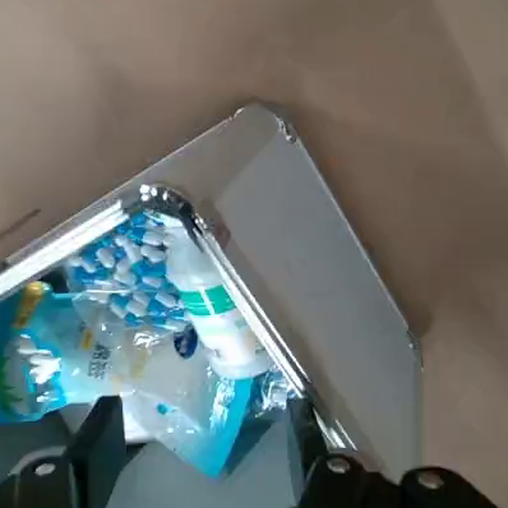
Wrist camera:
Operator: fingertips to the disinfectant near (x=216, y=315), forward component along the gripper's pointing direction only?
Robot: 0.074 metres ahead.
Operator: To center the gripper's aim on the disinfectant near (x=216, y=315), which vertical direction in the camera picture?
Robot: That's a move up.
